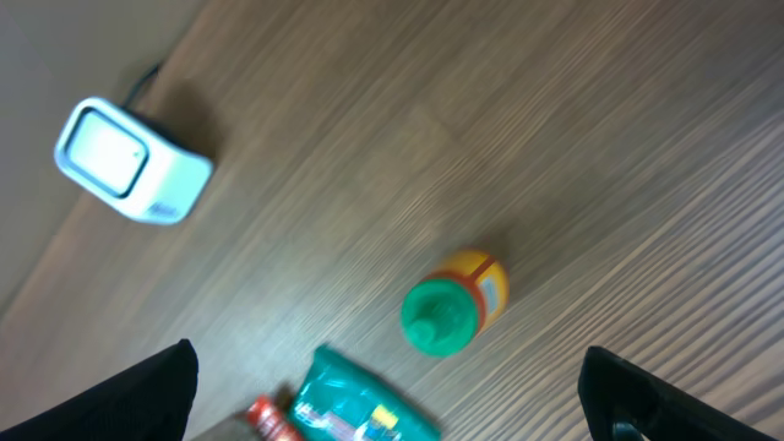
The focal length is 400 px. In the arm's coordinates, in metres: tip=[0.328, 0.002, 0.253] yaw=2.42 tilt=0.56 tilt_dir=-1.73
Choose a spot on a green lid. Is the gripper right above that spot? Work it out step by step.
Green lid: at (439, 306)
Spot straight below the gripper: (468, 288)
Gap right in the picture ≈ -0.016 m
Gap up in the picture ≈ -0.010 m
Picture right, in the arm's axes = (cos(yaw), sin(yaw)) = (cos(2.42), sin(2.42)) = (-0.751, 0.661)
Picture up, in the arm's axes = (-sin(yaw), cos(yaw)) = (-0.661, -0.751)
Move = gap right × picture right + gap up × picture up = -0.016 × (-0.751, 0.661) + (-0.010) × (-0.661, -0.751) = (0.019, -0.003) m
New position = tip + move = (0.328, 0.002) + (0.019, -0.003) = (0.347, -0.001) m
Length of the move = √(0.019² + (-0.003)²) = 0.019 m
Lined up (within 0.02 m)? 0.019 < 0.02, so yes
